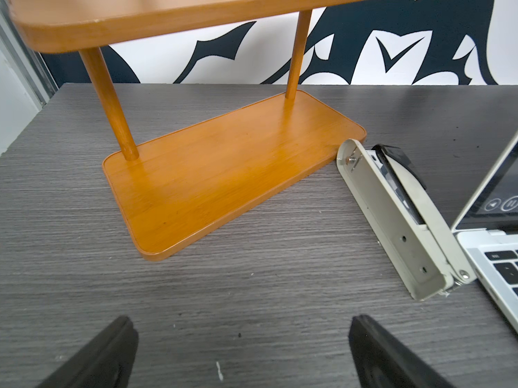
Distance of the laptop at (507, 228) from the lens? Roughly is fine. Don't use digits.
twenty-one centimetres
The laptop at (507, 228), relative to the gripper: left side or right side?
right
